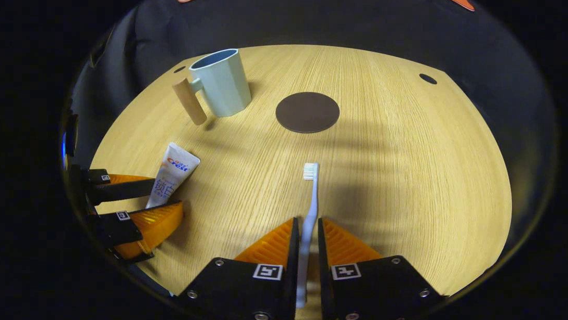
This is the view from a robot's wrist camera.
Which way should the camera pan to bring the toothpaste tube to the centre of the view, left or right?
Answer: left
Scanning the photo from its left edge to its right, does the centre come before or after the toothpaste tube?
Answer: after
